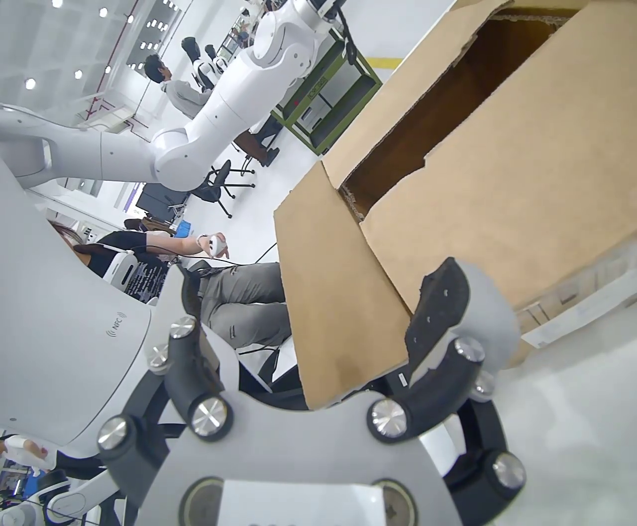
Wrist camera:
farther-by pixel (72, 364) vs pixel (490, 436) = 18.8 cm
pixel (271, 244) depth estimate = 219.9 cm
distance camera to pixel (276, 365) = 86.6 cm
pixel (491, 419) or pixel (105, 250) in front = pixel (491, 419)
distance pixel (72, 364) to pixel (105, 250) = 77.2 cm
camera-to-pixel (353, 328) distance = 19.9 cm
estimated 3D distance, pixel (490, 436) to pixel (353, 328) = 13.5 cm
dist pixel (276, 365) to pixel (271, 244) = 144.3 cm
